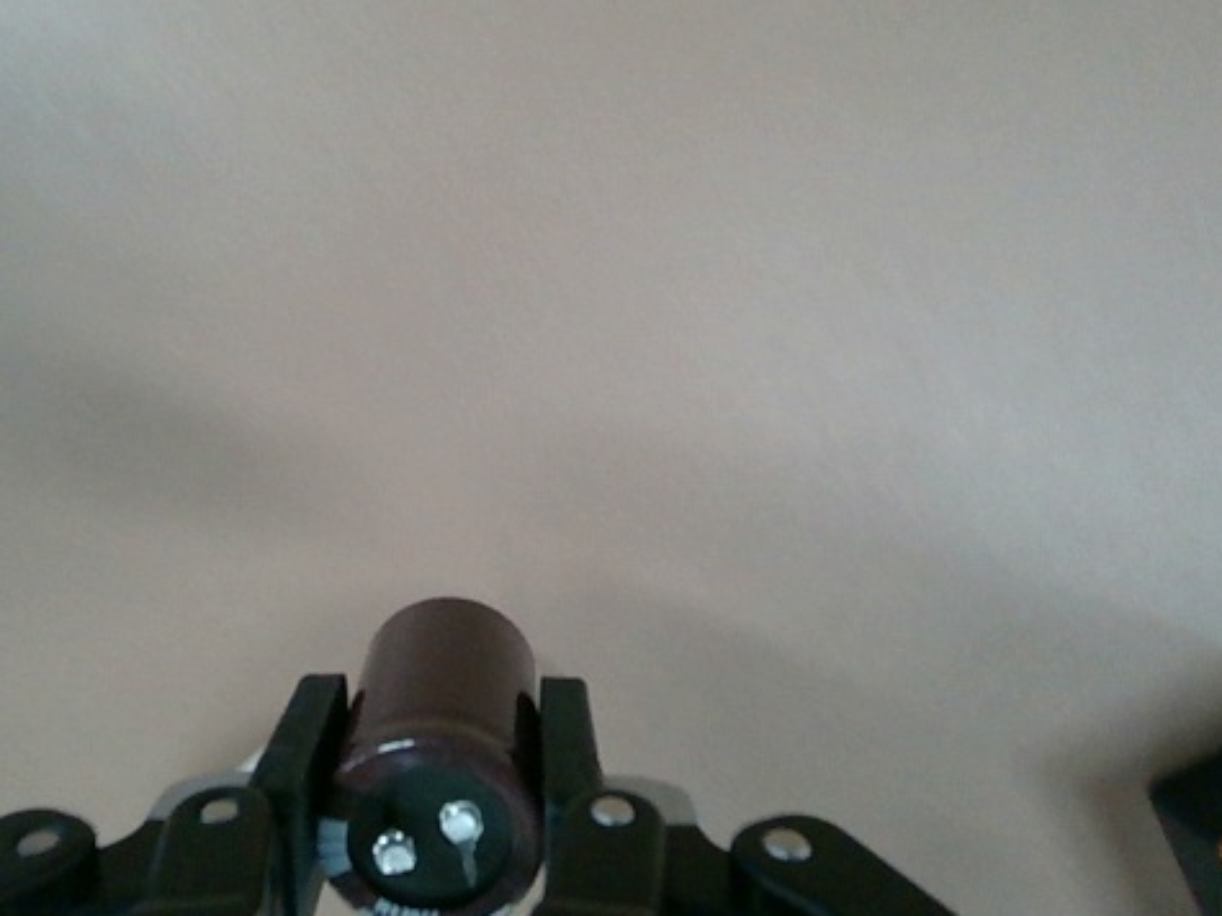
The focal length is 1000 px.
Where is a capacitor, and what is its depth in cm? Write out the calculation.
Location: (428, 832)
Endpoints: (338, 766), (536, 766)
Size in the image = 536 - 338 = 198 px
Actual size ~ 2.6 cm
Distance = focal length * actual size / size in the image = 1000 * 2.6 / 198 = 13.1 cm
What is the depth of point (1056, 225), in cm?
27.8
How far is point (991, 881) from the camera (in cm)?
30.4
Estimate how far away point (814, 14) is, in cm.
26.9
